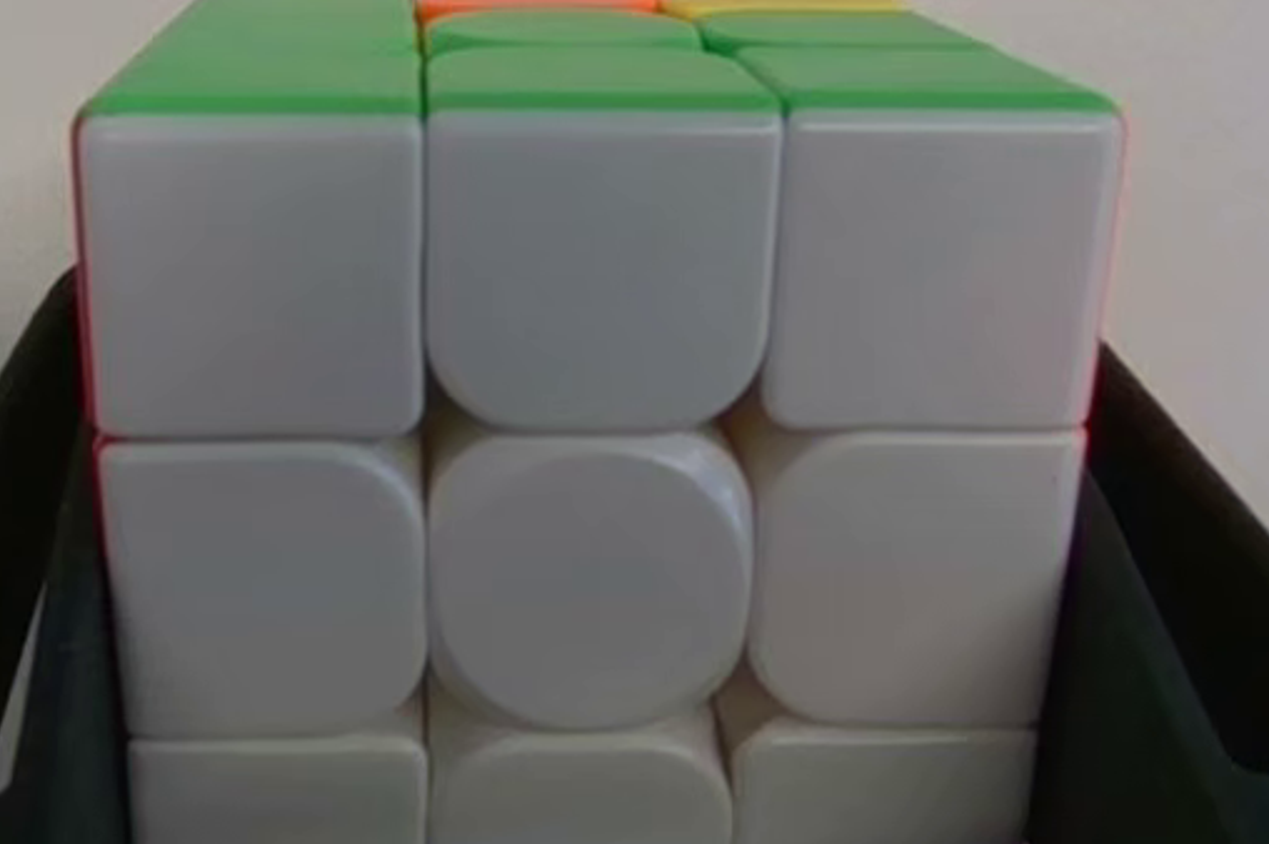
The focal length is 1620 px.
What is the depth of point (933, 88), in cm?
9.5
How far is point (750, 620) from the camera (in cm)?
10.3
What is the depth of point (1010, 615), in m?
0.102
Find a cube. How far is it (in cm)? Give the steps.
Pixel: (578, 535)
Edges: (430, 581), (750, 581)
Size in the image = 750 - 430 = 320 px
True size: about 2.0 cm
Distance = focal length * true size / size in the image = 1620 * 2.0 / 320 = 10.1 cm
